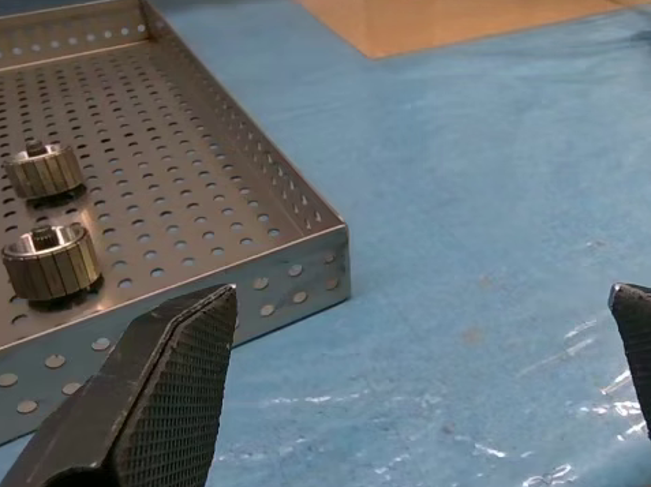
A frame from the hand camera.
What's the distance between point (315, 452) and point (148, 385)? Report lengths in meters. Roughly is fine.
0.12 meters
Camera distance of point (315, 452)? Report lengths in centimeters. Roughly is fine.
18 centimeters
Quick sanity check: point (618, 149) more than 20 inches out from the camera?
no
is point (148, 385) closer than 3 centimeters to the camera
no
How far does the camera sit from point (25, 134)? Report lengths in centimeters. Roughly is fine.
39 centimeters
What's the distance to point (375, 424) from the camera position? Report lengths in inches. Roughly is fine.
7 inches
